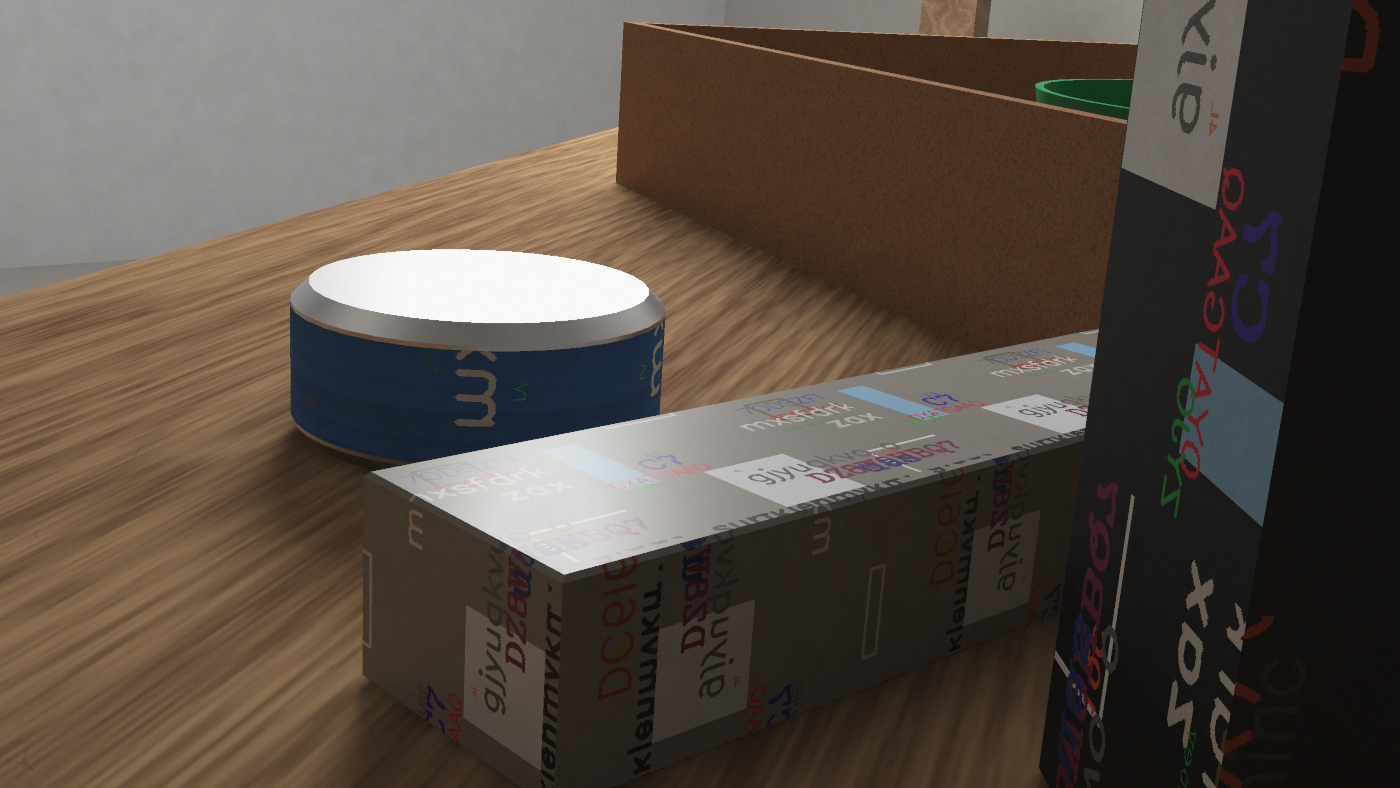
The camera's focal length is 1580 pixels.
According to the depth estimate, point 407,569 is two hundred thirty-one millimetres from the camera.
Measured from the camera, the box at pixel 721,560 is two hundred twenty-two millimetres away.
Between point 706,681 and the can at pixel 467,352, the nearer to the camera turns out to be point 706,681.
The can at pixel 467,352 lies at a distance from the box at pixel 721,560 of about one hundred eighteen millimetres.
